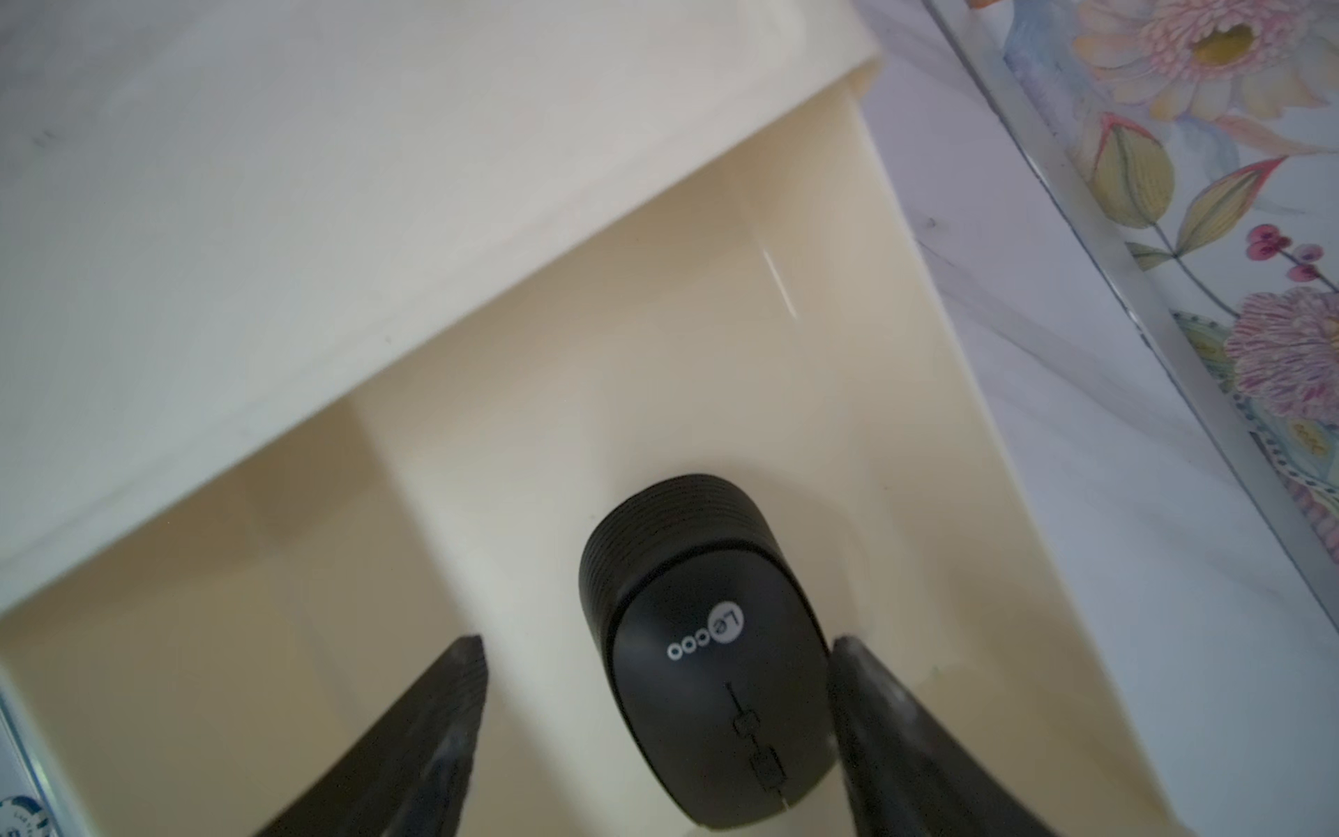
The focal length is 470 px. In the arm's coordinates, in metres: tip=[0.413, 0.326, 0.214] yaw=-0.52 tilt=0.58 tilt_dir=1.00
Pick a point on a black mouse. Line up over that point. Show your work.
Black mouse: at (699, 614)
Where the gripper would land: (654, 632)
Error right in the picture ≈ 0.011 m
Error up in the picture ≈ 0.004 m
Picture right, in the arm's axes = (cos(yaw), sin(yaw)) = (cos(-0.52), sin(-0.52)) = (0.868, -0.497)
Picture up, in the arm's axes = (-sin(yaw), cos(yaw)) = (0.497, 0.868)
Move = error right × picture right + error up × picture up = 0.011 × (0.868, -0.497) + 0.004 × (0.497, 0.868) = (0.012, -0.002) m
Target = tip + move = (0.413, 0.326) + (0.012, -0.002) = (0.425, 0.324) m
Length of the move = √(0.012² + (-0.002)²) = 0.012 m
Already lined up (within 0.02 m)? 0.012 < 0.02, so yes
